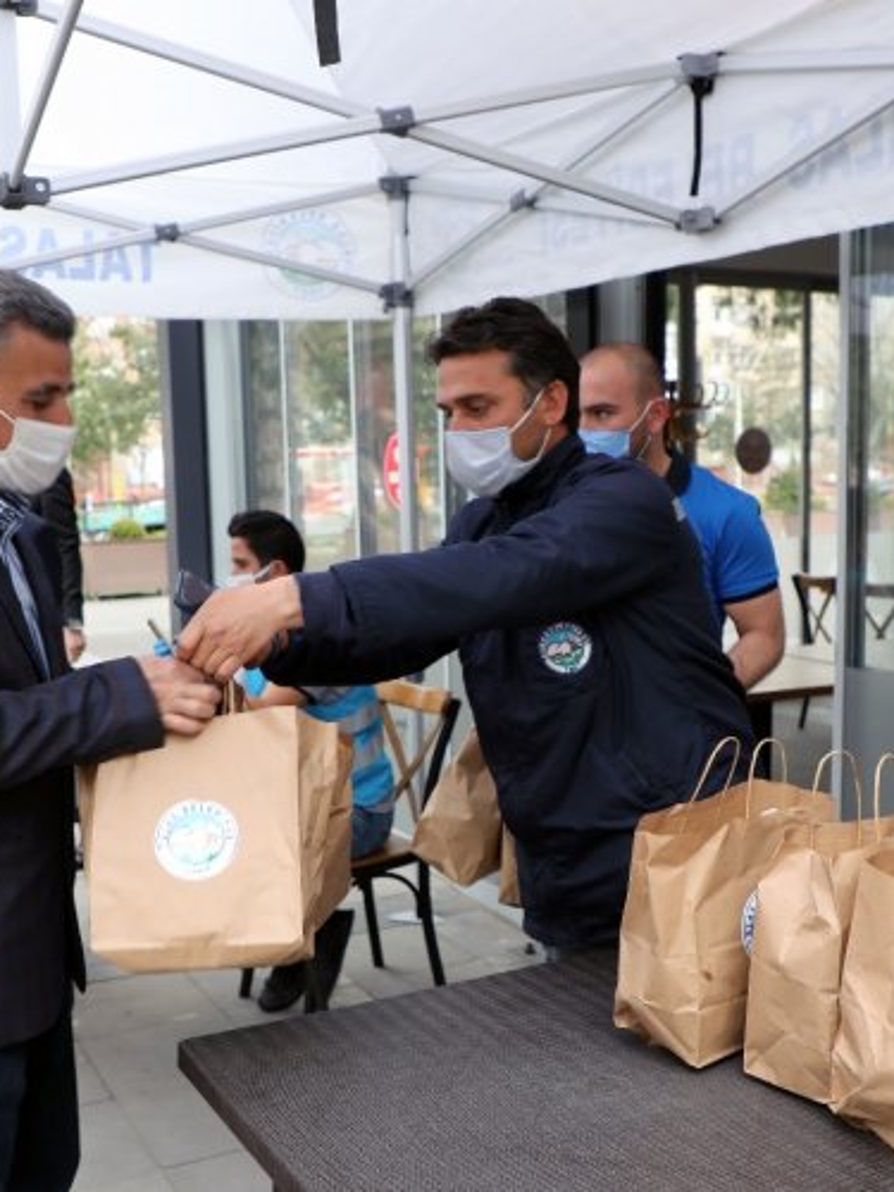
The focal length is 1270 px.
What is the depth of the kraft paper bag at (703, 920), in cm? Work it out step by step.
Opposite edges: (788, 781), (678, 1061)
Physical size ≈ 35.8 cm
Size in pixels = sqrt((788 - 678)^2 + (1061 - 781)^2) = 301 px
Depth = focal length * physical size / size in pixels = 1270 * 35.8 / 301 = 151.0 cm
